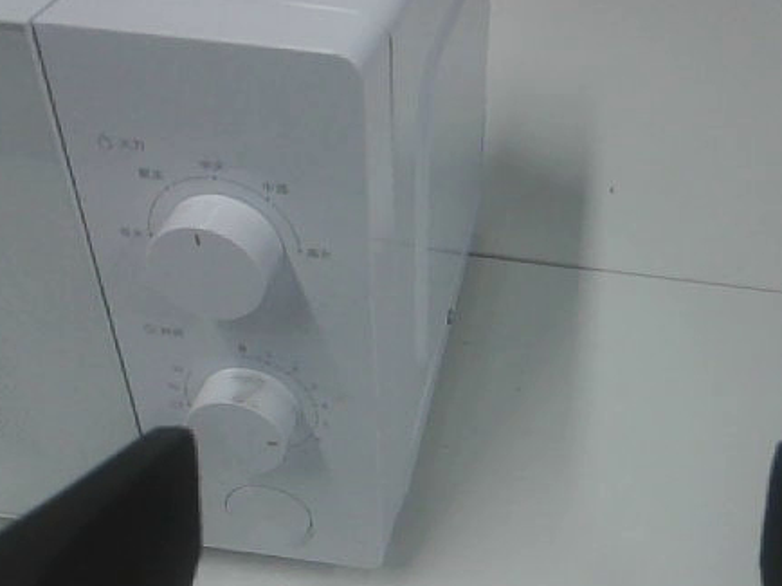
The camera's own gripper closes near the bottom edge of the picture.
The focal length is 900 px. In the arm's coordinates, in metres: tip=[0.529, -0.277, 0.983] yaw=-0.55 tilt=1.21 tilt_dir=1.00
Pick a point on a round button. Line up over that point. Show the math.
Round button: pixel (217, 251)
Spot straight below the gripper: below the picture
Error right in the picture ≈ -0.077 m
Error up in the picture ≈ 0.141 m
Picture right, in the arm's axes = (cos(yaw), sin(yaw)) = (cos(-0.55), sin(-0.55)) = (0.853, -0.523)
Picture up, in the arm's axes = (-sin(yaw), cos(yaw)) = (0.523, 0.853)
Move = error right * picture right + error up * picture up = -0.077 * (0.853, -0.523) + 0.141 * (0.523, 0.853) = (0.008, 0.161) m
Target = tip + move = (0.529, -0.277) + (0.008, 0.161) = (0.537, -0.116) m
Distance to move = sqrt(0.008^2 + 0.161^2) = 0.161 m
Lined up to begin with (within 0.02 m)? 0.161 >= 0.02, so no
